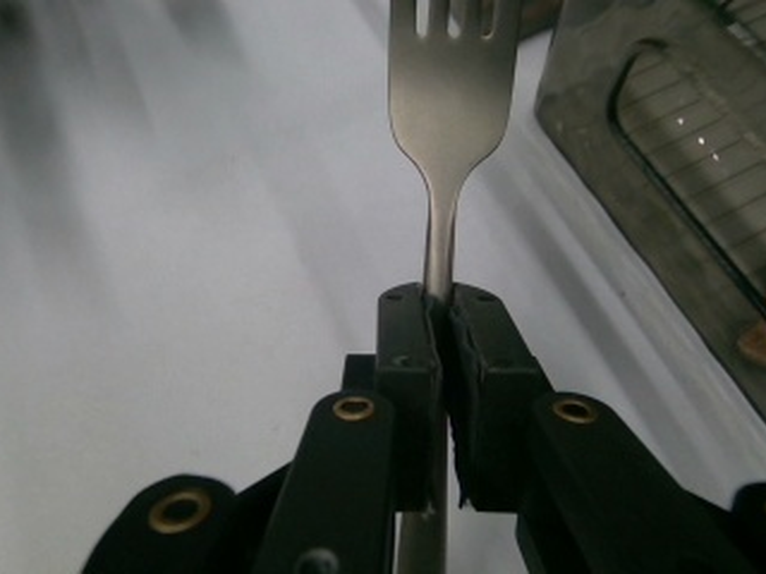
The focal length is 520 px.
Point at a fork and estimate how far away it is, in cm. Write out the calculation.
Location: (451, 70)
Opposite edges: (440, 302), (454, 37)
Span in pixels = √((454 - 440)² + (302 - 37)²) = 265 px
Real span ≈ 4.5 cm
Depth = focal length × real span / span in pixels = 520 × 4.5 / 265 = 8.8 cm
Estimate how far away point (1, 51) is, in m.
0.23
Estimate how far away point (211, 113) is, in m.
0.20
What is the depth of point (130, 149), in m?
0.20
